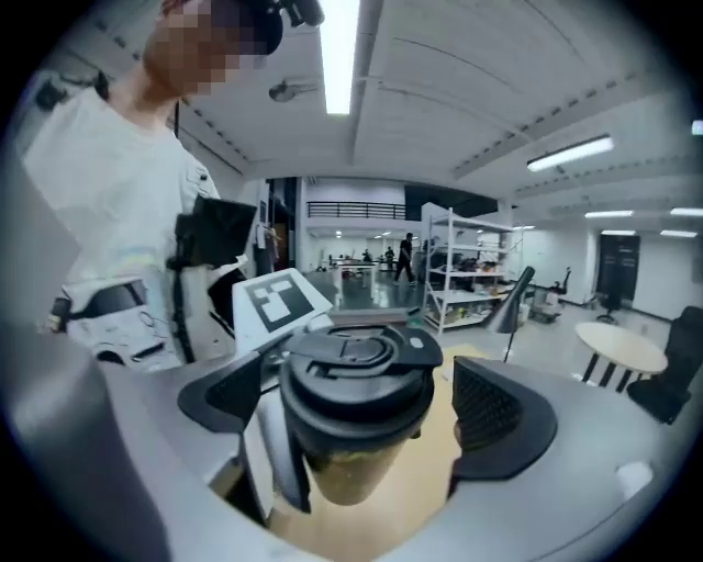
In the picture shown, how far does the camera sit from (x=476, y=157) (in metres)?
1.840

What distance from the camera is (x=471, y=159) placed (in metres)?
1.927

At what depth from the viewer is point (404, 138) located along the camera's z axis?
174.5 centimetres

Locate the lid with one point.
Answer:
(356,378)

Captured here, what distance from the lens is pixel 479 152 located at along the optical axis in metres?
1.699
